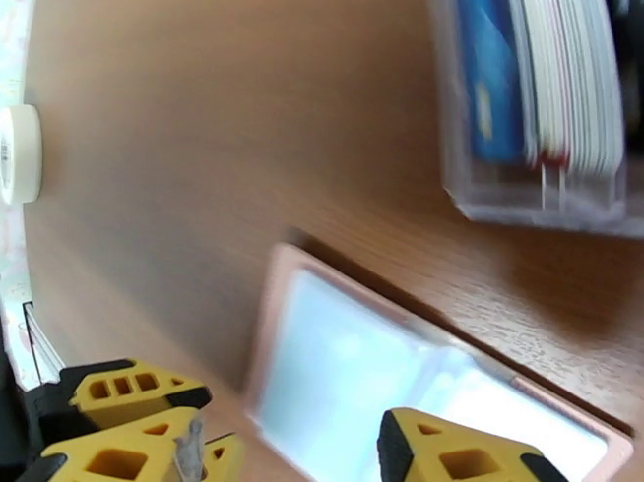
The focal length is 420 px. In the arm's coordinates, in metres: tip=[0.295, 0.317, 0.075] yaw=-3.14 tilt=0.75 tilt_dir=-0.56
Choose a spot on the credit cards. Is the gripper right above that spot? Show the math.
Credit cards: pixel (535, 21)
Where the gripper would land: (419, 335)
Error right in the image ≈ 0.044 m
Error up in the image ≈ 0.084 m
Image right, in the arm's axes = (cos(yaw), sin(yaw)) = (cos(-3.14), sin(-3.14)) = (-1.000, -0.002)
Image up, in the arm's axes = (-sin(yaw), cos(yaw)) = (0.002, -1.000)
Move = error right × image right + error up × image up = 0.044 × (-1.000, -0.002) + 0.084 × (0.002, -1.000) = (-0.044, -0.084) m
Target = tip + move = (0.295, 0.317) + (-0.044, -0.084) = (0.251, 0.233) m
Distance to move = √((-0.044)² + (-0.084)²) = 0.095 m
Lined up (within 0.02 m)? 0.095 ≥ 0.02, so no
